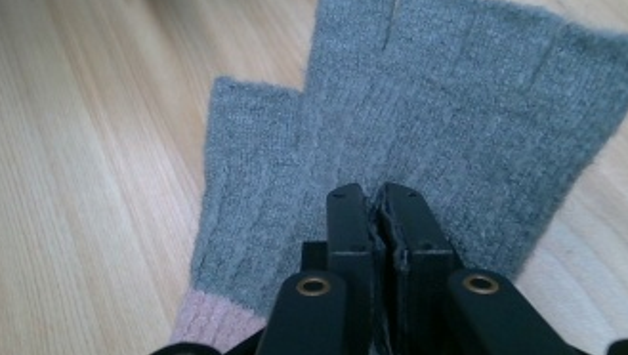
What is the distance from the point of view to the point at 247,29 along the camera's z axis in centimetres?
21.6

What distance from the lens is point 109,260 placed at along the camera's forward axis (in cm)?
18.4

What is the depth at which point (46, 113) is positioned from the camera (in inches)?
8.48

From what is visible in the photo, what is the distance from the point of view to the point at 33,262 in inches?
7.42

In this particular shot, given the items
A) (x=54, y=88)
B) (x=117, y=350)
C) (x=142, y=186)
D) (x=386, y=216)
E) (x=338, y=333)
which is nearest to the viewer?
(x=338, y=333)

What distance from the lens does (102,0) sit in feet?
0.776

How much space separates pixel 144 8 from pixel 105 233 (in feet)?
0.407

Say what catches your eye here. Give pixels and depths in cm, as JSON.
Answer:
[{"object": "glove", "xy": [464, 111], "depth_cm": 11.6}]

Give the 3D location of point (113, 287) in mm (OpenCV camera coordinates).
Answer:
(-86, 47, 180)

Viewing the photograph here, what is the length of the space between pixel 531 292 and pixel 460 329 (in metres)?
0.116

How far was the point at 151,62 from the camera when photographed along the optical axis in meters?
0.217

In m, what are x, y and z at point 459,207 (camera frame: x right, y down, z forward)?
(0.040, 0.008, 0.111)

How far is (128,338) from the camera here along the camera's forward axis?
171 millimetres

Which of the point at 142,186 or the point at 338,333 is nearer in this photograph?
the point at 338,333

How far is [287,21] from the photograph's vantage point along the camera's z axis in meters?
0.215

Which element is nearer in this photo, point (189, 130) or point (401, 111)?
point (401, 111)

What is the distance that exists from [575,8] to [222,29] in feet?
0.576

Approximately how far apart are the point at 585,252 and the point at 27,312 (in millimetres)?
234
